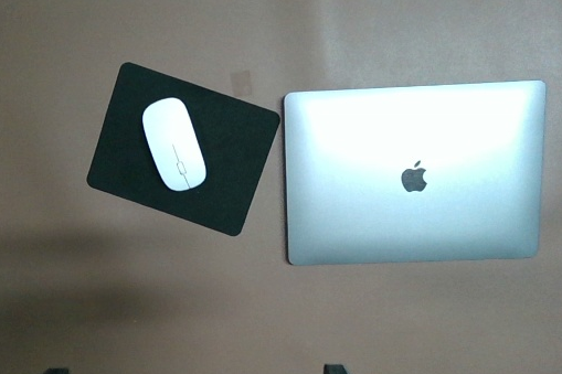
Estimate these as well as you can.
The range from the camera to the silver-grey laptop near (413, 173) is 0.51 m.
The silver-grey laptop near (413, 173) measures 0.21 m across.
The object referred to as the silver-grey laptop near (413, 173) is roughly 0.30 m long.
